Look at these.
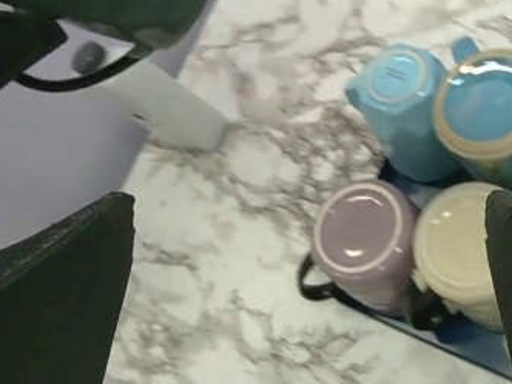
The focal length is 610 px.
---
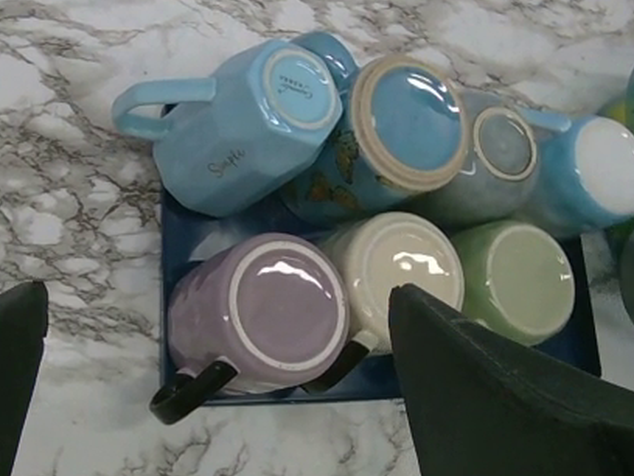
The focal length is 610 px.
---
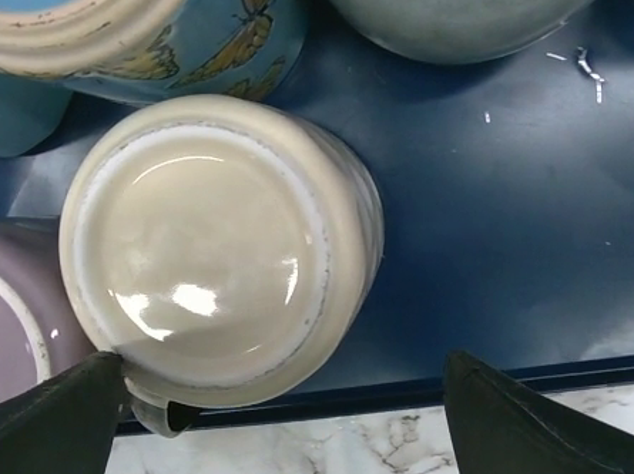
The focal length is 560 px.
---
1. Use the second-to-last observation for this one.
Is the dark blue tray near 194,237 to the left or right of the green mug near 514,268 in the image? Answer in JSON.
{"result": "left"}
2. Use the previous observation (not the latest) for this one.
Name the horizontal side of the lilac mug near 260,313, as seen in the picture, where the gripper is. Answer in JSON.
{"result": "left"}
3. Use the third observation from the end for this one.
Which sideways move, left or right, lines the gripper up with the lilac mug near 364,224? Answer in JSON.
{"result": "right"}
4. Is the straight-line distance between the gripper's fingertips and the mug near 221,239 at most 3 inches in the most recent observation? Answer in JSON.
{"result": true}
